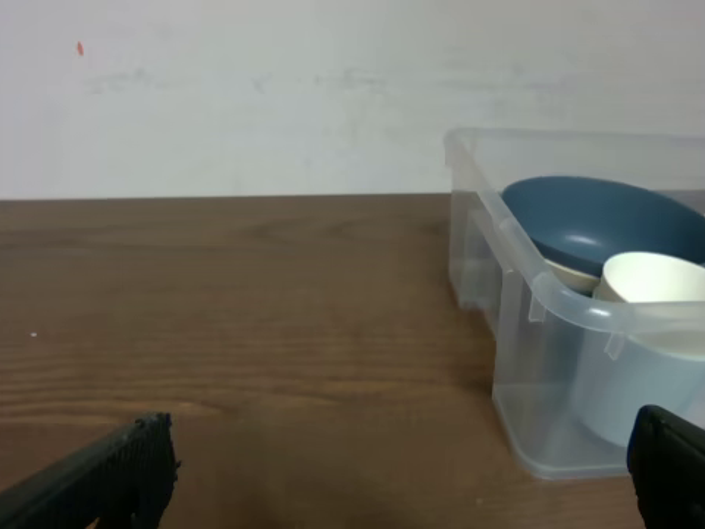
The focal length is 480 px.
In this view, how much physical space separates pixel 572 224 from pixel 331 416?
0.281 meters

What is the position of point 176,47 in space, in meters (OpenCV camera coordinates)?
(-0.183, -0.227, 0.515)

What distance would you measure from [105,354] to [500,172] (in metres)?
0.357

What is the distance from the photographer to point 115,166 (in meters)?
0.578

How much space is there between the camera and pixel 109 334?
384 mm

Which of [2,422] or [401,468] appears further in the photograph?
[2,422]

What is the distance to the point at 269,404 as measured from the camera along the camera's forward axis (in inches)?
12.74

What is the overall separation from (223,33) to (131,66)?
0.105 metres

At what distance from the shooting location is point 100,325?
0.395 m

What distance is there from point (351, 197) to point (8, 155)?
0.389 m

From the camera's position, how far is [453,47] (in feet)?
1.746

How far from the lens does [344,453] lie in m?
0.291

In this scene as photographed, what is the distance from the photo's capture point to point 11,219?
0.548m

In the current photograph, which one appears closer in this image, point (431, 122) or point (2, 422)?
point (2, 422)

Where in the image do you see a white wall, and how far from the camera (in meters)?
(213, 88), 0.539 meters

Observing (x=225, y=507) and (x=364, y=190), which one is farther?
(x=364, y=190)

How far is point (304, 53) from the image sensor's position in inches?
20.70

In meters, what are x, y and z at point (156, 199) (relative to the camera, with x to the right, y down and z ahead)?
(-0.237, -0.079, 0.601)
